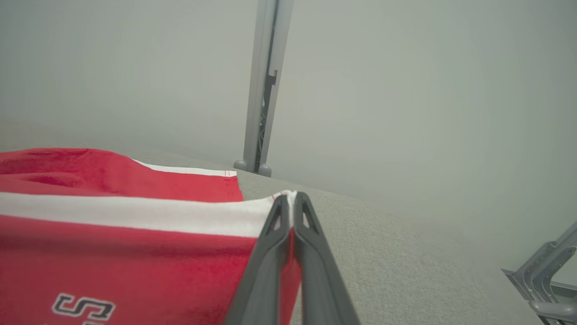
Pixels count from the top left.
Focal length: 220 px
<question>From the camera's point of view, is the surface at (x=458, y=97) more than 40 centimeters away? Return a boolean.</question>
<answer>true</answer>
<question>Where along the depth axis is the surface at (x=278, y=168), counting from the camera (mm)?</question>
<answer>approx. 672 millimeters</answer>
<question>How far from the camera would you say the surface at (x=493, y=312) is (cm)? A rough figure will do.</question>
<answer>approx. 22 centimeters</answer>
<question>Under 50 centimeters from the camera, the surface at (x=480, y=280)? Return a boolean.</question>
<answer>true</answer>
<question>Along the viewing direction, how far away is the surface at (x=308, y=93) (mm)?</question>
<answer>approx. 556 millimeters</answer>
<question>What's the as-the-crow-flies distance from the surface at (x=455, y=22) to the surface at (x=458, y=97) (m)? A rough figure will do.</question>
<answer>approx. 0.16 meters</answer>
